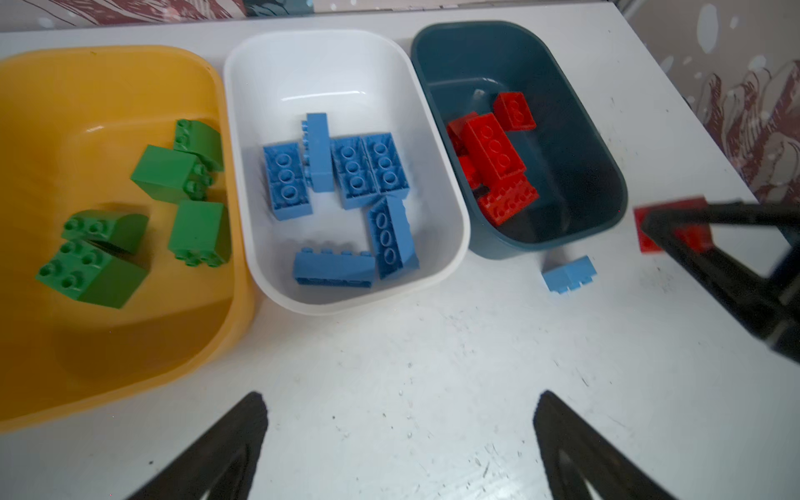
In a swap of the green brick at (93,276) and the small blue brick at (390,230), is the small blue brick at (390,230)'s trip across the image toward the left or right? Answer in JSON.
Answer: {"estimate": "left"}
Which vertical line of a 3x3 composition grid lies farther from the yellow tub at (93,103): right or left? Answer in JSON.
Answer: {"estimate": "right"}
In the horizontal range covered by the green brick at (93,276) and the small blue brick at (390,230), is the green brick at (93,276) at the left or right end? Answer in JSON.
Answer: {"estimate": "left"}
